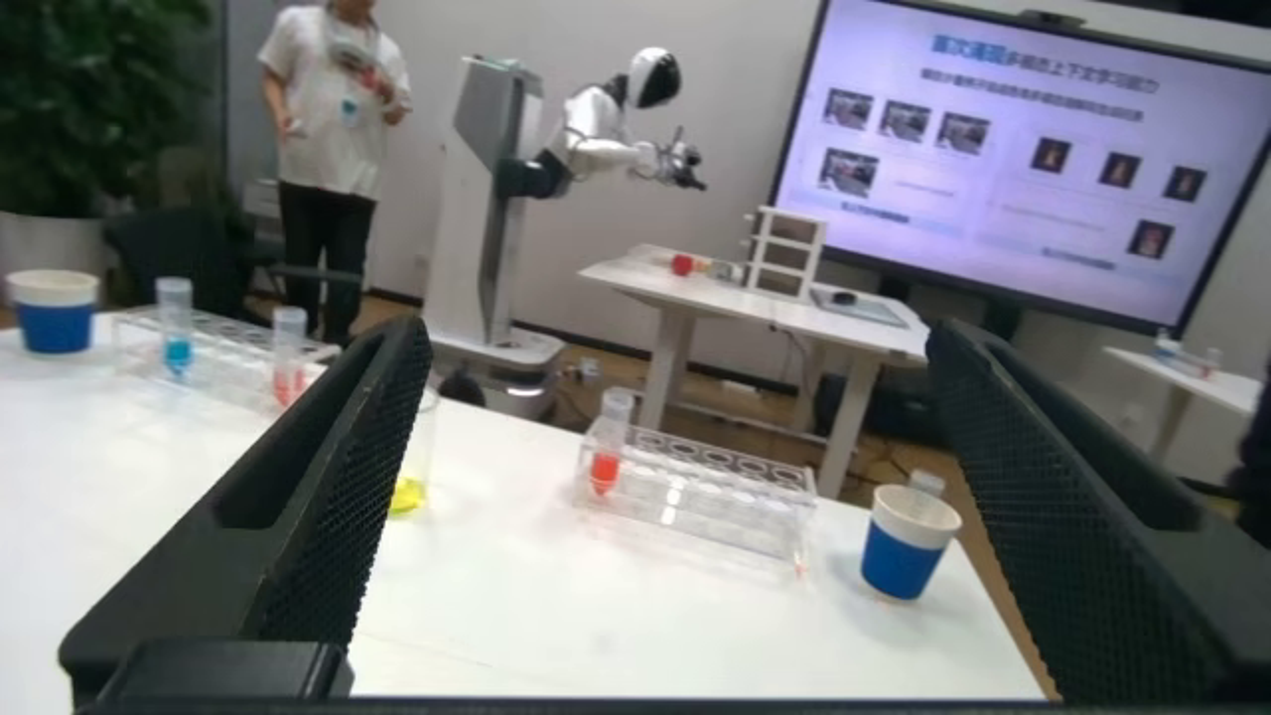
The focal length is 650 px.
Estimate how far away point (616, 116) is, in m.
2.19
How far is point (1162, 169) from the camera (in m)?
2.68
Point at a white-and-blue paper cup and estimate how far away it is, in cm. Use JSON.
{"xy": [916, 523], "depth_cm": 56.7}
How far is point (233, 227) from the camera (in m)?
2.91
